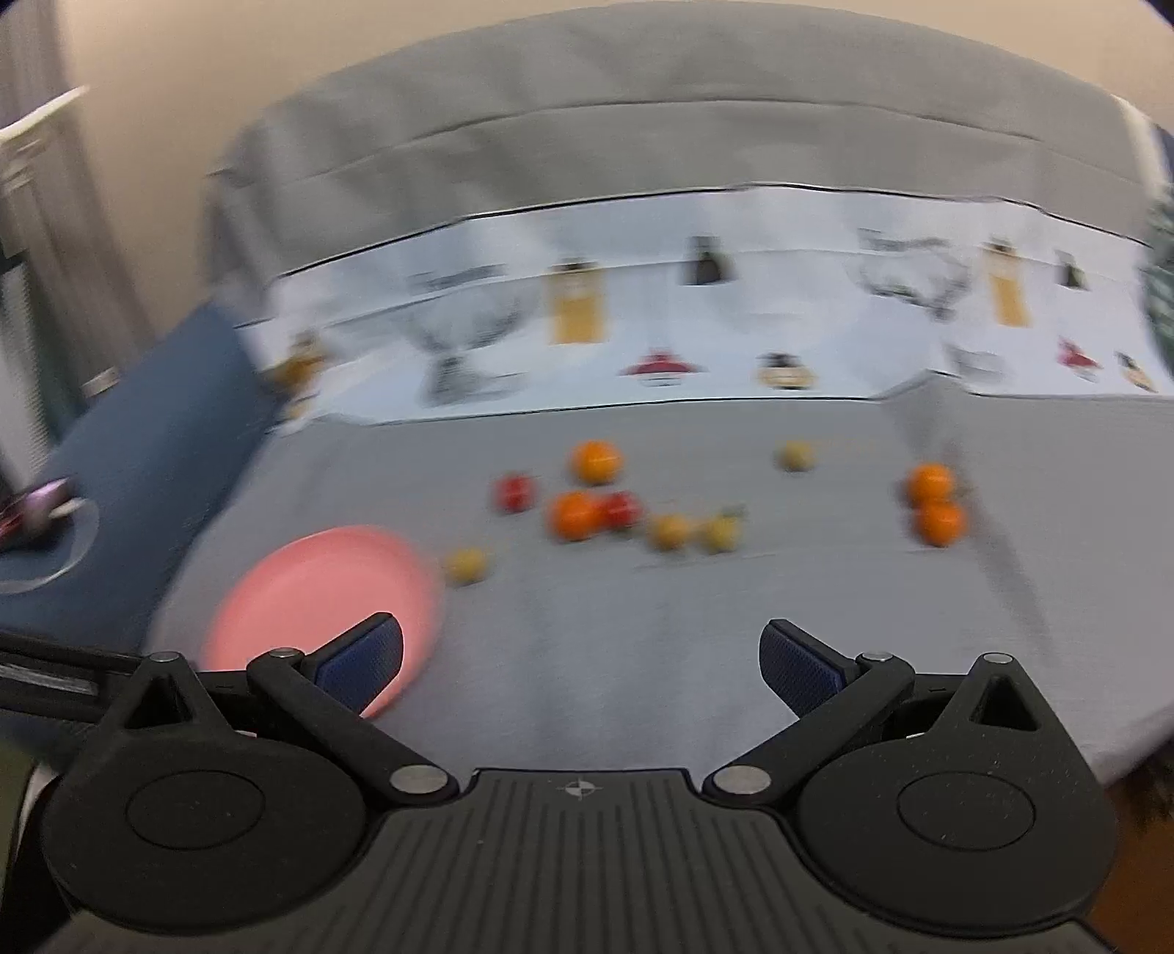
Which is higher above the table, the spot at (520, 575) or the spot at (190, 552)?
the spot at (190, 552)
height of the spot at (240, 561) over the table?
0.7 inches
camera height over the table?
12.8 inches
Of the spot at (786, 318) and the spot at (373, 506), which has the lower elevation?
the spot at (373, 506)
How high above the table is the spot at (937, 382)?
1.2 inches
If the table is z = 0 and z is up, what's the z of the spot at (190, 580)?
1.3 inches
